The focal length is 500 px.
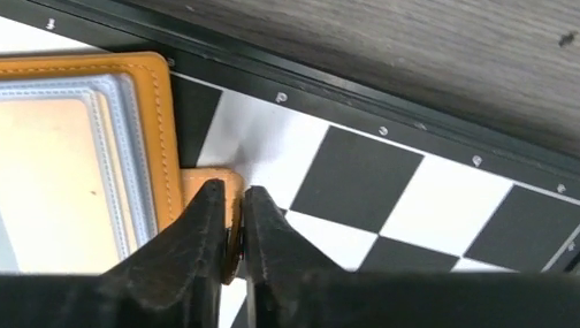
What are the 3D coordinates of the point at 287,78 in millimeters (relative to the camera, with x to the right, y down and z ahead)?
(-1, -26, 151)

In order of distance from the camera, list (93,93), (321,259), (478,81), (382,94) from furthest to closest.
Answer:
(478,81), (382,94), (93,93), (321,259)

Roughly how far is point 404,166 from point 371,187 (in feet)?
0.043

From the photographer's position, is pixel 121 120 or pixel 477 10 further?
pixel 477 10

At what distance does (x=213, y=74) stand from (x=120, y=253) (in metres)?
0.068

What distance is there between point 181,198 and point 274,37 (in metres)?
0.062

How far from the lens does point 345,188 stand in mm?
175

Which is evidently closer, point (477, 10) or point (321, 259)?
point (321, 259)

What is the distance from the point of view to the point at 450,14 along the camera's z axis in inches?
6.62

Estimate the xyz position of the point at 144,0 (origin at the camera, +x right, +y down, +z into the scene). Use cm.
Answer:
(-4.7, -5.2, 15.3)

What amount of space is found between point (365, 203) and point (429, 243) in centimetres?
3.3

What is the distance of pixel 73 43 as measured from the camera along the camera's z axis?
0.138 m

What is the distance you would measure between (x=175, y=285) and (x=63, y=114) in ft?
0.277

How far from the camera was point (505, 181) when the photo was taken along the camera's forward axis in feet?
0.595

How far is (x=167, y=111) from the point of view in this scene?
0.475 ft

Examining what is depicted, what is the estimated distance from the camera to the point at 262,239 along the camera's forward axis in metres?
0.099

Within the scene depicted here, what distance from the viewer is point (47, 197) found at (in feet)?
0.490

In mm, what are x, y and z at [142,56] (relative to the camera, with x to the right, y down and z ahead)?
(-42, -31, 138)

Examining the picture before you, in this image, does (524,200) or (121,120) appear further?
(524,200)

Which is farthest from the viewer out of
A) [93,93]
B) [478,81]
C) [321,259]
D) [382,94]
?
[478,81]

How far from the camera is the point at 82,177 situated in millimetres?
147

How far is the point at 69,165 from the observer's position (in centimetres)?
14.5

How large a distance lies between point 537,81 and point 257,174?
10.6 cm
